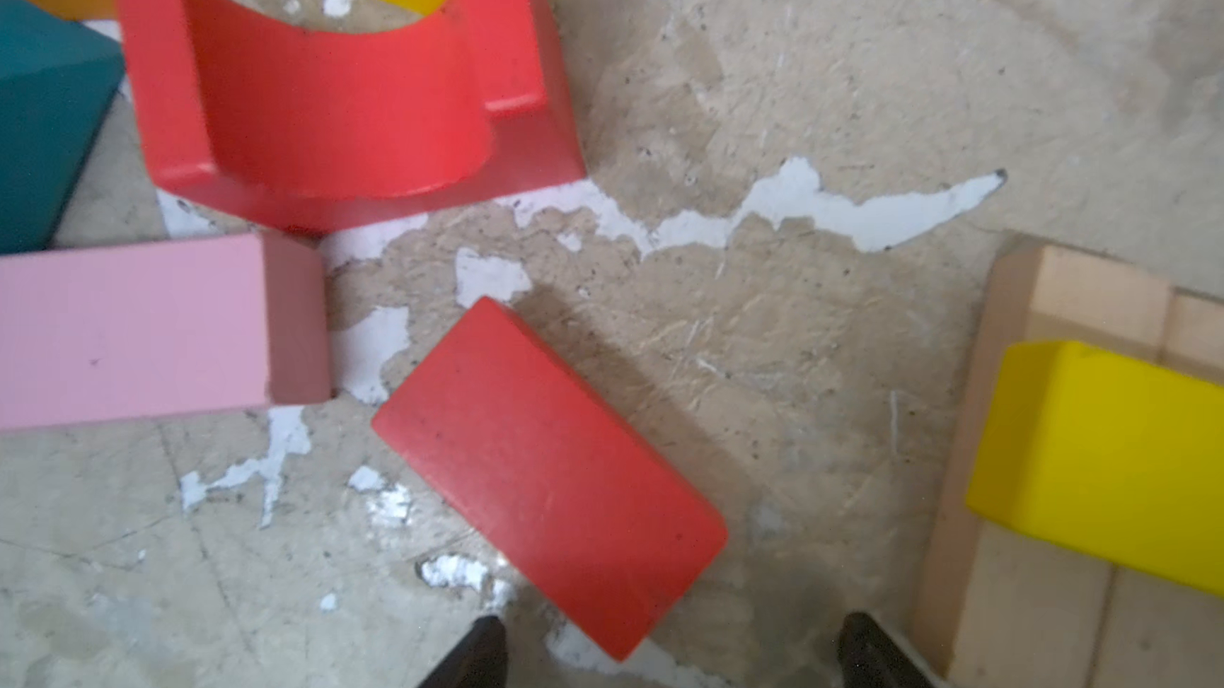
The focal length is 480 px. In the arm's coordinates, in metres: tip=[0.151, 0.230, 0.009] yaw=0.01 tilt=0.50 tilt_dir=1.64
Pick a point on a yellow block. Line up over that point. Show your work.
Yellow block: at (1188, 479)
Going straight down, the gripper lands at: (665, 634)
Offset right in the image ~ 0.076 m
Offset up in the image ~ 0.035 m
Image right, in the arm's axes = (cos(yaw), sin(yaw)) = (cos(0.01), sin(0.01)) = (1.000, 0.010)
Image up, in the arm's axes = (-sin(yaw), cos(yaw)) = (-0.010, 1.000)
Move = offset right * image right + offset up * image up = 0.076 * (1.000, 0.010) + 0.035 * (-0.010, 1.000) = (0.076, 0.036) m
New position = tip + move = (0.151, 0.230) + (0.076, 0.036) = (0.227, 0.266) m
Length of the move = sqrt(0.076**2 + 0.036**2) = 0.084 m
Already lined up (within 0.02 m)? 0.084 >= 0.02, so no
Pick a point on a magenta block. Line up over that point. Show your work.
Magenta block: at (178, 327)
Going straight down, the gripper lands at: (665, 634)
Offset right in the image ~ -0.084 m
Offset up in the image ~ 0.059 m
Image right, in the arm's axes = (cos(yaw), sin(yaw)) = (cos(0.01), sin(0.01)) = (1.000, 0.010)
Image up, in the arm's axes = (-sin(yaw), cos(yaw)) = (-0.010, 1.000)
Move = offset right * image right + offset up * image up = -0.084 * (1.000, 0.010) + 0.059 * (-0.010, 1.000) = (-0.085, 0.058) m
New position = tip + move = (0.151, 0.230) + (-0.085, 0.058) = (0.066, 0.288) m
Length of the move = sqrt((-0.085)**2 + 0.058**2) = 0.103 m
Already lined up (within 0.02 m)? 0.103 >= 0.02, so no
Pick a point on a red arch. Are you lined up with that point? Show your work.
Red arch: at (315, 132)
Going straight down, the gripper lands at: (665, 634)
Offset right in the image ~ -0.058 m
Offset up in the image ~ 0.090 m
Image right, in the arm's axes = (cos(yaw), sin(yaw)) = (cos(0.01), sin(0.01)) = (1.000, 0.010)
Image up, in the arm's axes = (-sin(yaw), cos(yaw)) = (-0.010, 1.000)
Move = offset right * image right + offset up * image up = -0.058 * (1.000, 0.010) + 0.090 * (-0.010, 1.000) = (-0.059, 0.089) m
New position = tip + move = (0.151, 0.230) + (-0.059, 0.089) = (0.092, 0.319) m
Length of the move = sqrt((-0.059)**2 + 0.089**2) = 0.107 m
Lined up (within 0.02 m)? 0.107 >= 0.02, so no
